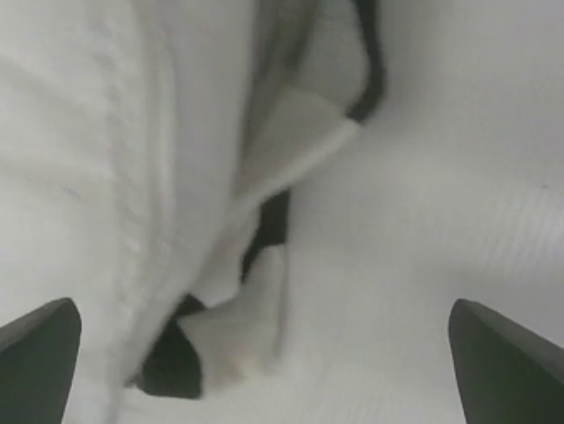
- Report the depth difference of the spot at (406, 192) with respect to the spot at (184, 184).
- ~14.2 cm.
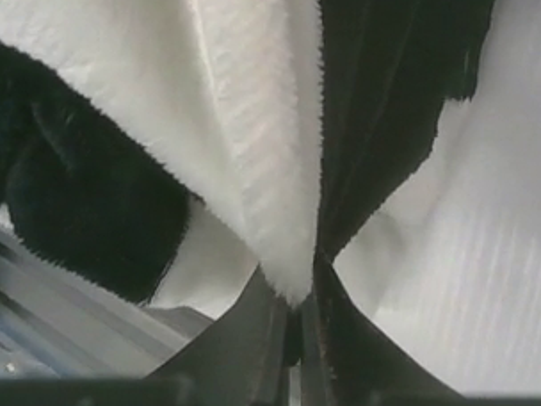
- Report the depth difference of the spot at (127, 324) with respect to the spot at (143, 68).
- ~22.9 cm.
